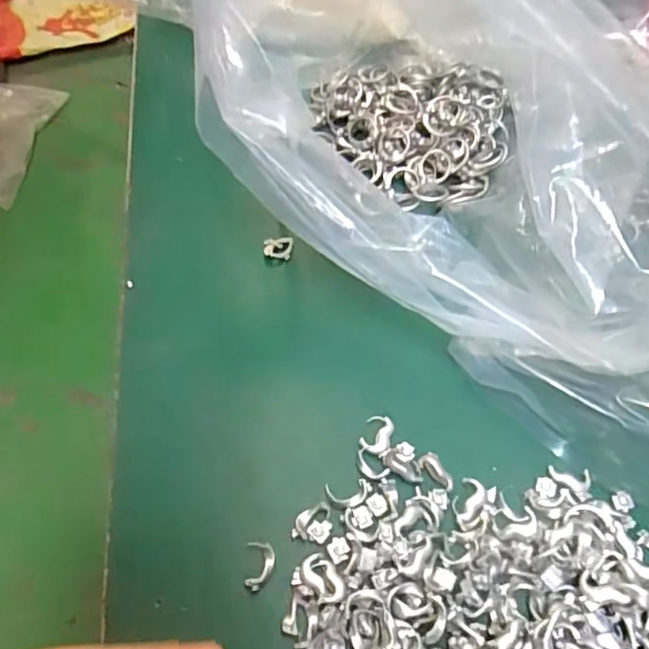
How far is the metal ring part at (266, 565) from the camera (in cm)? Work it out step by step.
Opposite edges: (257, 541), (254, 593)
True span ≈ 2.2 cm
Span in the image = √((257 − 254)² + (593 − 541)²) = 52 px
Focal length ≈ 610 px
Distance from the camera = focal length × true span ÷ span in the image = 610 × 2.2 ÷ 52 = 25.8 cm
